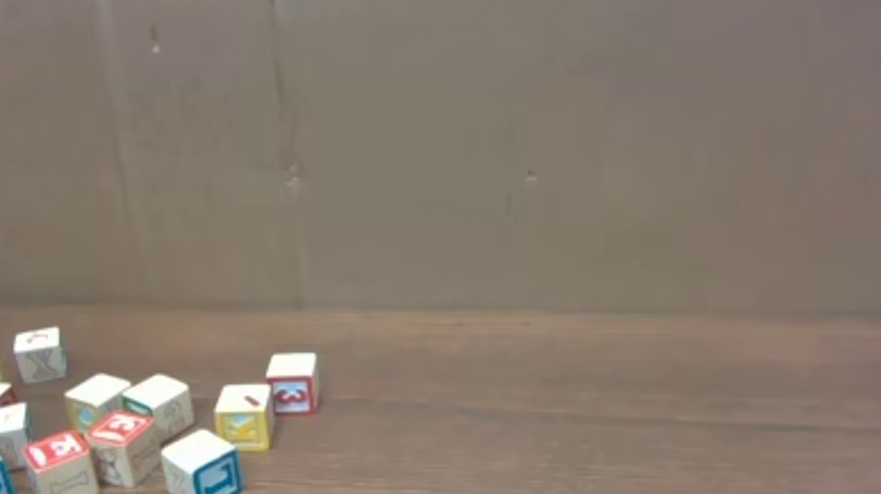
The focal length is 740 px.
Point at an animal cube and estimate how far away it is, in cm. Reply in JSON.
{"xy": [199, 458], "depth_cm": 39.6}
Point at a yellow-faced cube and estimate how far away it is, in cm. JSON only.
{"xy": [244, 399], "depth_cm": 45.0}
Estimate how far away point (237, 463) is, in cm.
41.0
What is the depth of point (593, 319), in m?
0.60
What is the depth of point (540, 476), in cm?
41.8
